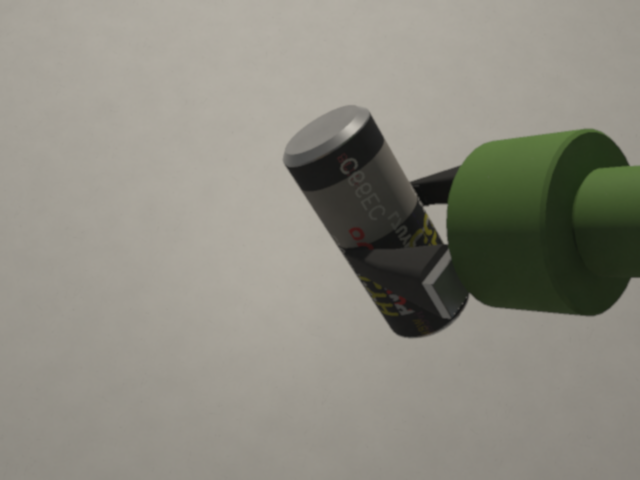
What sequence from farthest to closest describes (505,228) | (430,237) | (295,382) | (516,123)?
1. (516,123)
2. (295,382)
3. (430,237)
4. (505,228)

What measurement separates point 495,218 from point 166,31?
1.679 m

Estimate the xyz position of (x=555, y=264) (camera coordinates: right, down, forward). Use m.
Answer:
(0.093, 0.010, 0.275)

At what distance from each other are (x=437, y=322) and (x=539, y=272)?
0.125 meters

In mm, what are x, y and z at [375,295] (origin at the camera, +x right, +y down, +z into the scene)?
(32, 32, 398)

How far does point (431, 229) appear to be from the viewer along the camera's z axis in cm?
38.8

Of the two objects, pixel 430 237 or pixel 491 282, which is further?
pixel 430 237

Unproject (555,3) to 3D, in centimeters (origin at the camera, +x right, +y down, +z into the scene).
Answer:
(64.1, -64.3, 189.8)

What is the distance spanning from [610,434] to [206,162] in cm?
102.2

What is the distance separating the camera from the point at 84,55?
69.30 inches

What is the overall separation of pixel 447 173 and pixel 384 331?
1.059 m

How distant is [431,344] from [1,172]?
1029 millimetres

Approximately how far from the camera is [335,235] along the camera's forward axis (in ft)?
1.250

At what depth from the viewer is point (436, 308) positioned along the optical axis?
315 mm

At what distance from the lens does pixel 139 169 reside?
1595 millimetres

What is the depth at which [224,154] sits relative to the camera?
162.2 centimetres

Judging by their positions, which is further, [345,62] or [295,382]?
[345,62]

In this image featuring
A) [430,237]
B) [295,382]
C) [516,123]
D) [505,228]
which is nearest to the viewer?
[505,228]

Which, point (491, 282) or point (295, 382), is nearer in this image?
point (491, 282)

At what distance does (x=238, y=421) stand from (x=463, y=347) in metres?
0.469

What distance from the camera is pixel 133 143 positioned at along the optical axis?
1631mm

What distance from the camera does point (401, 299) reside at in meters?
0.389

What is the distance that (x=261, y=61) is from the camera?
176.7cm
